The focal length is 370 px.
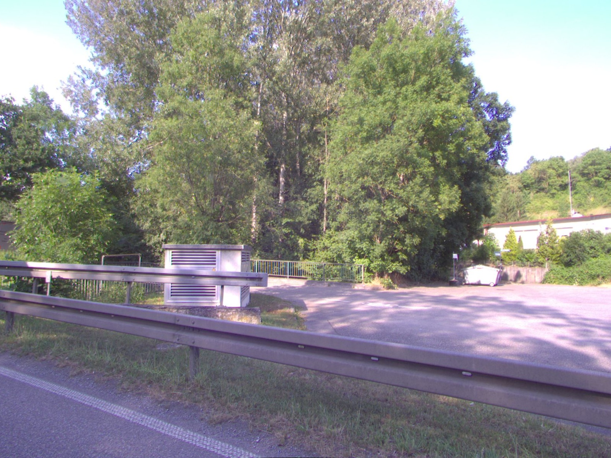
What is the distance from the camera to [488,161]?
92.1 ft

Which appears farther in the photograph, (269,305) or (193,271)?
(269,305)

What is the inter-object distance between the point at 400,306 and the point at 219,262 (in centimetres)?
756

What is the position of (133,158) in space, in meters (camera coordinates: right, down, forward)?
(-14.03, -5.56, 30.25)

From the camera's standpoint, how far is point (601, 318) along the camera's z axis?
40.1 feet

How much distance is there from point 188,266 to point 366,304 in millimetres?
7290

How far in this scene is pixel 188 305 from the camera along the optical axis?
9734 mm

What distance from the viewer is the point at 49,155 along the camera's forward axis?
2240 cm

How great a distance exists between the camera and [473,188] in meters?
24.5

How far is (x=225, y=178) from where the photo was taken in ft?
45.8

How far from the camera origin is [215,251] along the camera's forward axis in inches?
391

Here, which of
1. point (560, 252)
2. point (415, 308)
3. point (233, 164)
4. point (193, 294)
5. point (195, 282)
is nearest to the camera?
point (195, 282)

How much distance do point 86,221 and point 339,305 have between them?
10409 millimetres

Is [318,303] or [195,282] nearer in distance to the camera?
[195,282]

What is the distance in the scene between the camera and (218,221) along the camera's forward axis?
44.8 ft

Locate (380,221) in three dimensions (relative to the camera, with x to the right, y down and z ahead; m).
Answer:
(3.96, -0.38, 19.94)

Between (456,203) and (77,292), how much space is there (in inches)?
785

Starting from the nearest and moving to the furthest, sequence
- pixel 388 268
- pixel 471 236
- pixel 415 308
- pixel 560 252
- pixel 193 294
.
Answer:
pixel 193 294 < pixel 415 308 < pixel 388 268 < pixel 471 236 < pixel 560 252

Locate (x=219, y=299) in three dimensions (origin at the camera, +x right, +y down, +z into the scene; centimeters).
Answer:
(-227, 180, 982)

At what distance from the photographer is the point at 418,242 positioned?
1971 centimetres

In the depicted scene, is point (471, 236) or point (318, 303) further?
point (471, 236)

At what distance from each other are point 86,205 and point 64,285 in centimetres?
875

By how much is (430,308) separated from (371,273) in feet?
25.6
